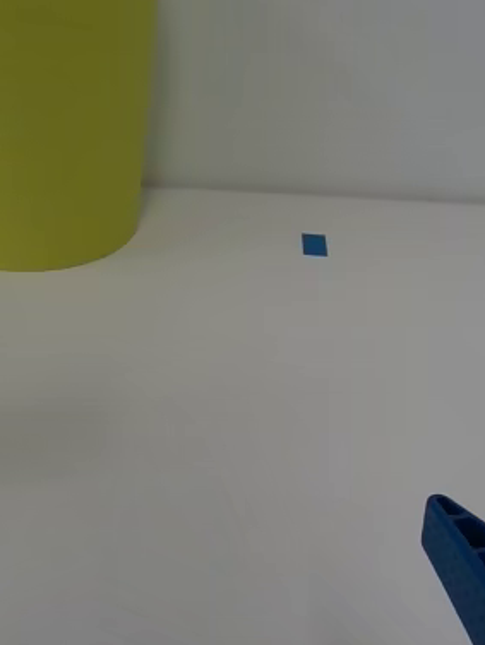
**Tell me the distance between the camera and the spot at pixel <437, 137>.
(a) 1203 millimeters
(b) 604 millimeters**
(b)

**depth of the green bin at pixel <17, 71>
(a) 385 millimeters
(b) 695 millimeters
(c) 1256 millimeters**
(a)

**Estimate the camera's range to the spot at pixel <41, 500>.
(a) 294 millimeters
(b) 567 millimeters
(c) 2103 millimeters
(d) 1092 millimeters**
(a)

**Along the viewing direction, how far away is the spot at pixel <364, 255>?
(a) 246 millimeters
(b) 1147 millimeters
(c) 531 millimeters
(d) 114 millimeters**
(c)

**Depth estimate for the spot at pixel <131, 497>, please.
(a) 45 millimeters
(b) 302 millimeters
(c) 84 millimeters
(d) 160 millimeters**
(b)

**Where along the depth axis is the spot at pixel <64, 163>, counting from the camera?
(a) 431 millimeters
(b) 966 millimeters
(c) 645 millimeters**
(a)

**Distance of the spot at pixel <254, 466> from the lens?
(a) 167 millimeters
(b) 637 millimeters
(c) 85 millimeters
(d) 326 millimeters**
(d)

